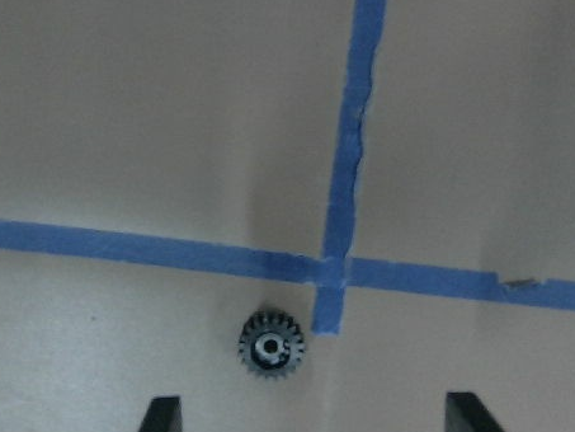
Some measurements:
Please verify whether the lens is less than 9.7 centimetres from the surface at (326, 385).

No.

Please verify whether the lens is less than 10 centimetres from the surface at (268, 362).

No.

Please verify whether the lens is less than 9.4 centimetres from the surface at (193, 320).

No.

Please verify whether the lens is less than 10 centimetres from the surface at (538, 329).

No.

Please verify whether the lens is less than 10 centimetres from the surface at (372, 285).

No.

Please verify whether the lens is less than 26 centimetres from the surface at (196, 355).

Yes.

